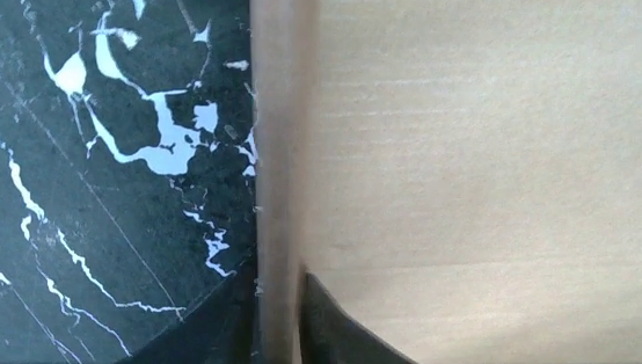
<question>Estimate, in the real 3D scene, the distance from the surface at (489, 201) to the surface at (598, 324). Reply in plain English.</question>
<answer>The distance from the surface at (489, 201) to the surface at (598, 324) is 0.066 metres.</answer>
<question>The surface at (7, 327) is how far from the surface at (205, 126)? Reply in plain English.</question>
<answer>The distance separating the surface at (205, 126) and the surface at (7, 327) is roughly 0.092 metres.</answer>
<question>camera to the surface at (598, 324) distance pls
Reply in plain English.</question>
<answer>Looking through the camera, the surface at (598, 324) is about 0.171 metres away.</answer>
<question>How far does the surface at (261, 59) lie from the point of view of this shot? Reply in plain English.</question>
<answer>The surface at (261, 59) is at a depth of 0.123 metres.</answer>
